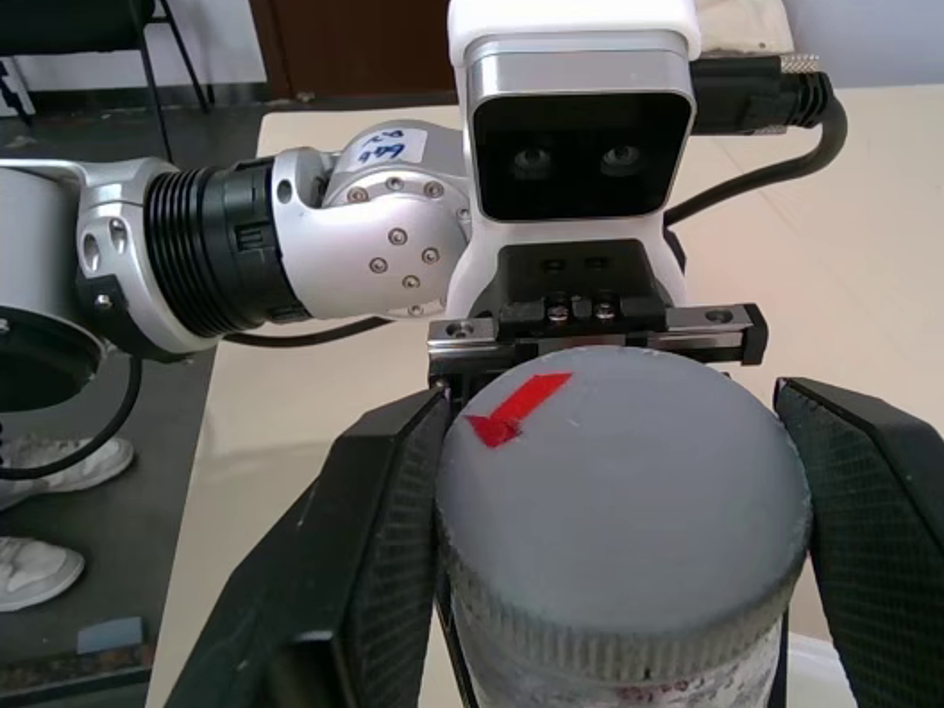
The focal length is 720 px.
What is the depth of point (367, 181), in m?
0.222
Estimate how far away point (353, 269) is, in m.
0.229
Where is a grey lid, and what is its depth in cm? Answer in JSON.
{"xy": [626, 528], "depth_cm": 8.1}
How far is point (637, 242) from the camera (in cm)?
17.4
